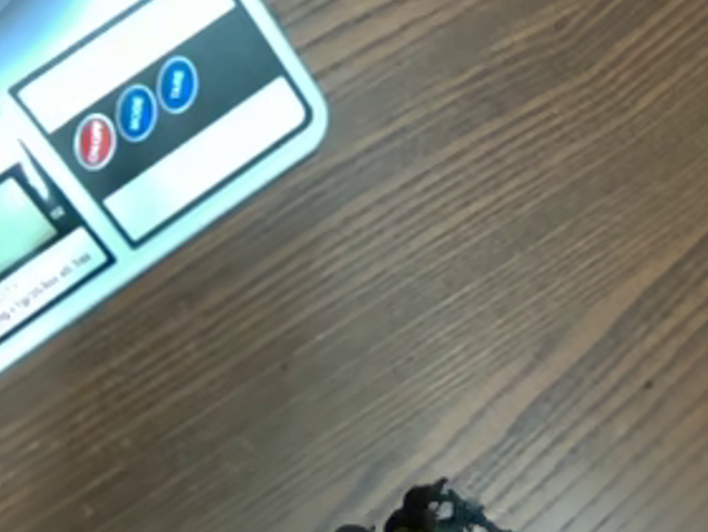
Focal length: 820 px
Prompt: Work out which of pixel (69, 28) and pixel (603, 308) is closer to the camera.
Response: pixel (69, 28)

Prompt: Looking at this photo, what's the depth of pixel (411, 303) (cm)? Leave out the unit.
Response: 27.6

Prompt: What's the z-distance of pixel (384, 462) from the camera (cm)? Leave out the unit.
Response: 27.9

Prompt: How far away from the viewer does pixel (424, 71) sit (cm)? Leave out the unit.
Response: 27.0

